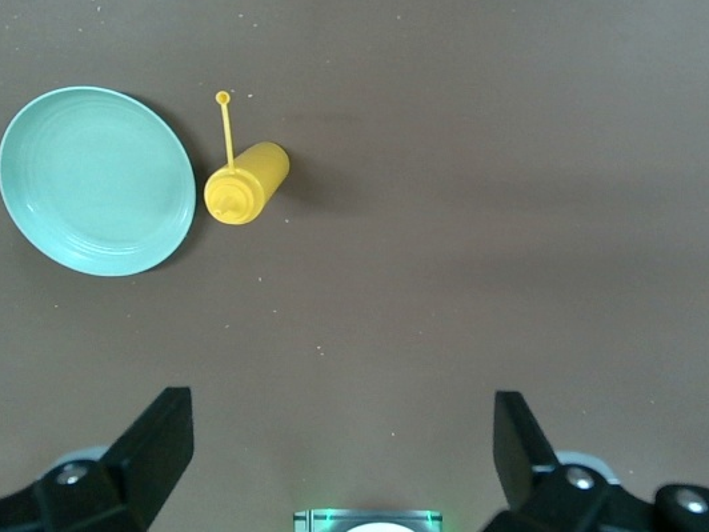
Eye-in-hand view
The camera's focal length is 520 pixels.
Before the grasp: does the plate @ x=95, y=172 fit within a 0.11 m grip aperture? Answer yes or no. no
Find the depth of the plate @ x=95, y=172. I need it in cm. 53.8
